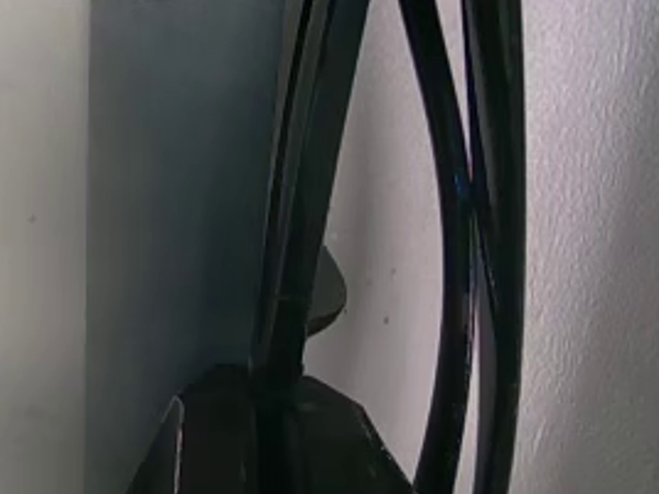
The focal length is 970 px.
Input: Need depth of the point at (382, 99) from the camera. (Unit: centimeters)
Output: 15.0
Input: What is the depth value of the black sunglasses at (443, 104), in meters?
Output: 0.147
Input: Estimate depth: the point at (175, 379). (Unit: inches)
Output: 5.7
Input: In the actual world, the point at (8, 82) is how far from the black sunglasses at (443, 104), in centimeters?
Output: 6.2
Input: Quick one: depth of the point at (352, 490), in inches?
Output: 3.8
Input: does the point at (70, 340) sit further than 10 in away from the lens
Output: no
